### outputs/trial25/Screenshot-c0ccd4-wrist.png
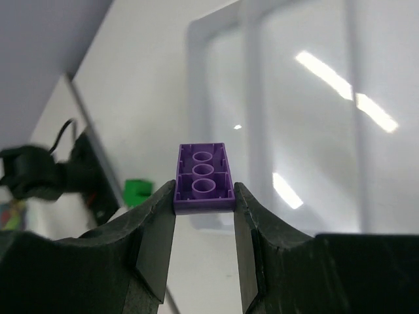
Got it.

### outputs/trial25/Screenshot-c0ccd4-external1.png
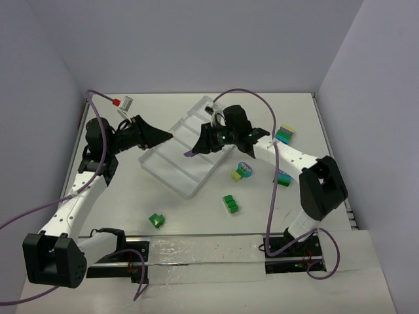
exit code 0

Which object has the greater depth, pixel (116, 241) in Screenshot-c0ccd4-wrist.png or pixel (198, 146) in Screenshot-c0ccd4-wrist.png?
pixel (198, 146) in Screenshot-c0ccd4-wrist.png
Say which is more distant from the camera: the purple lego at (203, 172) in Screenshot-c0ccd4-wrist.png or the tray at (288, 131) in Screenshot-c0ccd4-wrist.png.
tray
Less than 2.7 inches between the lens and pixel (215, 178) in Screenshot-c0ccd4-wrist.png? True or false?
false
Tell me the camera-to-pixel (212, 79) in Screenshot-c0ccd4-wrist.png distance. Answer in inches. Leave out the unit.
13.9
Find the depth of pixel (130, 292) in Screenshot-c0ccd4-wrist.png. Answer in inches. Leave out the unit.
2.7
